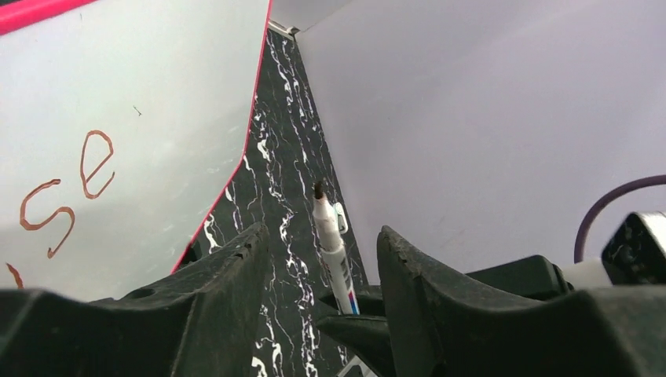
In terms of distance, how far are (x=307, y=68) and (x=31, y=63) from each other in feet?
2.587

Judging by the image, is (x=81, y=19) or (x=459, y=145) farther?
(x=459, y=145)

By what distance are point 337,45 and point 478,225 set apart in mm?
525

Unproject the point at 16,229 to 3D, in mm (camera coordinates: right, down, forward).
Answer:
(-133, 16, 143)

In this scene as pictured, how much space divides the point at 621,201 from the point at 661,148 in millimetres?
99

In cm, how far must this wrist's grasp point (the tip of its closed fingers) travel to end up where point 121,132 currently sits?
13.0

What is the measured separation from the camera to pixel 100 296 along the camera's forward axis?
0.236 m

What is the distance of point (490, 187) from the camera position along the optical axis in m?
0.673

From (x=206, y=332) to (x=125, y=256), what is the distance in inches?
8.27

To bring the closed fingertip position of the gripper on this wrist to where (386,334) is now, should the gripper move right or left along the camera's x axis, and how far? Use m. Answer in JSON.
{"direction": "right", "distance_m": 0.033}

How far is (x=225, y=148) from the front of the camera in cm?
39.2

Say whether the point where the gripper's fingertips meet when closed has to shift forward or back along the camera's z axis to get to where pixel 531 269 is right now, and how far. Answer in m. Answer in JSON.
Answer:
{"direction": "forward", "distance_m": 0.027}

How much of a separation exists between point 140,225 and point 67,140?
0.115 metres

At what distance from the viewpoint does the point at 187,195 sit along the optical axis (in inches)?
12.81

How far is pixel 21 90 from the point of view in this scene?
122 millimetres

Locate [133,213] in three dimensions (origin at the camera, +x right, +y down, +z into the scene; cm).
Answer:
(-13.5, 1.5, 23.5)

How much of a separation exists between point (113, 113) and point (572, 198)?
707 mm

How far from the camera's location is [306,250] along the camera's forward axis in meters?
0.619

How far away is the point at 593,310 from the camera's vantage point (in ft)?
0.109

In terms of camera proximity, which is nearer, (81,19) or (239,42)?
(81,19)

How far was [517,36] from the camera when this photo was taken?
2.080 feet

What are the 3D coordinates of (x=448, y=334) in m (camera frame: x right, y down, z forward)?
(0.023, 0.026, 0.063)

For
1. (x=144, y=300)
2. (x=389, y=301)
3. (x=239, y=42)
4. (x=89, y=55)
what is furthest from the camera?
(x=239, y=42)

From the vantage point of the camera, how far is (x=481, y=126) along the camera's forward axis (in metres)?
0.675

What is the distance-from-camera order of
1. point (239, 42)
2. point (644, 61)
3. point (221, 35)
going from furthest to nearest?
point (644, 61) → point (239, 42) → point (221, 35)

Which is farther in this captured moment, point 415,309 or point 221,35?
point 221,35

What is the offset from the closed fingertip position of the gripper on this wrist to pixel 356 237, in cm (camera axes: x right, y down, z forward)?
(7.4, 9.0, 65.7)
